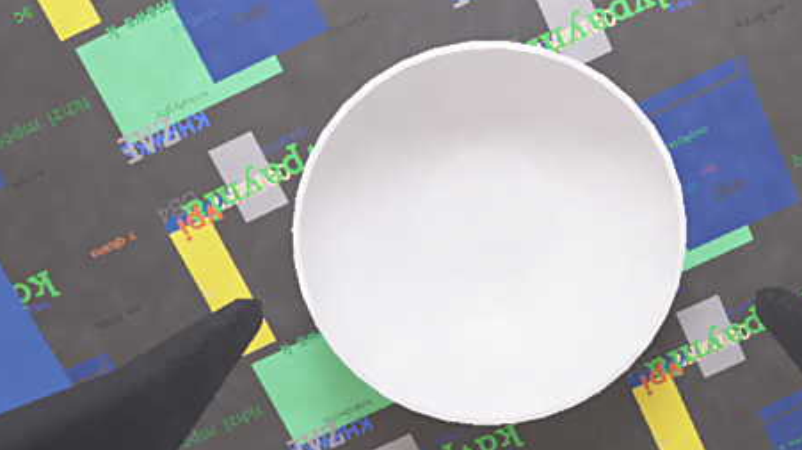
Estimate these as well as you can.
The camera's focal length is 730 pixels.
Checking: how far is the bowl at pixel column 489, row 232 from my camera right now? Roughly 0.408 m from the viewpoint.
How far forward along the tool axis does the spot at pixel column 653, row 418 sit relative to the gripper's fingertips? Roughly 0.256 m.
the move, not forward, that aims the claw at the spot at pixel column 653, row 418? Just 0.093 m to the right and 0.161 m down.
